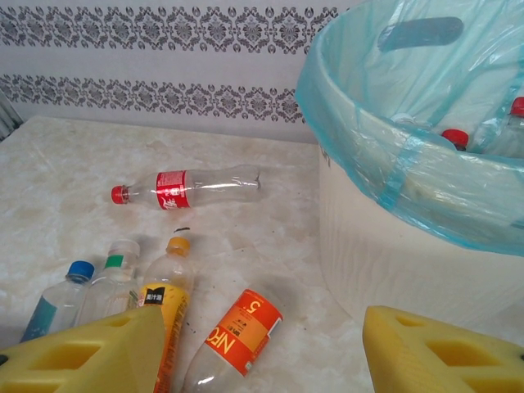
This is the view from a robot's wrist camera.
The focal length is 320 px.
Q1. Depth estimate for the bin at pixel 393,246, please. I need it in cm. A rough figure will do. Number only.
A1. 24

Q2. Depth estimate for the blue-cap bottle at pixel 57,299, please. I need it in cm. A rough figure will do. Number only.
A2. 40

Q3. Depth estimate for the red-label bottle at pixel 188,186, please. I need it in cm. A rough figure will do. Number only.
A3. 50

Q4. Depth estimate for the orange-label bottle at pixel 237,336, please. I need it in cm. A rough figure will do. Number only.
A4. 34

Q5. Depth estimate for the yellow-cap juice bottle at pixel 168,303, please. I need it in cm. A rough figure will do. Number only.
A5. 37

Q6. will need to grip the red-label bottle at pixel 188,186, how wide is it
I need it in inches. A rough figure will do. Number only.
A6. 2

